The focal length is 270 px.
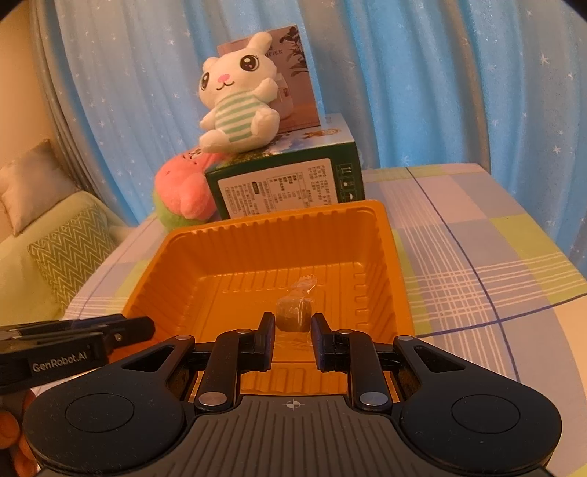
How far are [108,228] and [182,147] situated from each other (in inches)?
25.32

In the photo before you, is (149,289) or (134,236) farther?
(134,236)

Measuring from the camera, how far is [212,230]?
0.33 m

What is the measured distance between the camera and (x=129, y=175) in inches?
42.08

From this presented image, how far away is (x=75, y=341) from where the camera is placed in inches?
4.02

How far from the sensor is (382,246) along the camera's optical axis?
0.23 m

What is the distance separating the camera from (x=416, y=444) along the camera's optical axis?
40 mm

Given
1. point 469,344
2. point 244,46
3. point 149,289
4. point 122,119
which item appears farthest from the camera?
point 122,119

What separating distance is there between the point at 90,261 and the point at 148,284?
0.98 meters

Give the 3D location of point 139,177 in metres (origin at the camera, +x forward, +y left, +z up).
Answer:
(1.057, 0.681, 0.338)

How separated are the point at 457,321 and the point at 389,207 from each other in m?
0.23

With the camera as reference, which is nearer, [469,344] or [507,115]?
[469,344]

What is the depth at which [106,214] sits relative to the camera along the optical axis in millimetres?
1148

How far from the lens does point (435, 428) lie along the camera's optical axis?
4.3cm

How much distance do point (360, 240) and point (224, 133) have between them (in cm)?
22.7

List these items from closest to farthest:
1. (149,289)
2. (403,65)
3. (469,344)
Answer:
1. (469,344)
2. (149,289)
3. (403,65)

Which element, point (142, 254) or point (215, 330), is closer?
point (215, 330)

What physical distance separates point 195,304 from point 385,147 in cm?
55.3

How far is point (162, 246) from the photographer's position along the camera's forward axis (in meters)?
0.33

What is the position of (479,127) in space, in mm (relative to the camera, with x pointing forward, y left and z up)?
(423, -382, 258)

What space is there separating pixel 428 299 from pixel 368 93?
0.47 m

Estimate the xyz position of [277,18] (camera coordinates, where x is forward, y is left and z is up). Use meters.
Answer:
(0.487, 0.037, 0.571)

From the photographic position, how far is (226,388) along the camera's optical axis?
0.202 ft
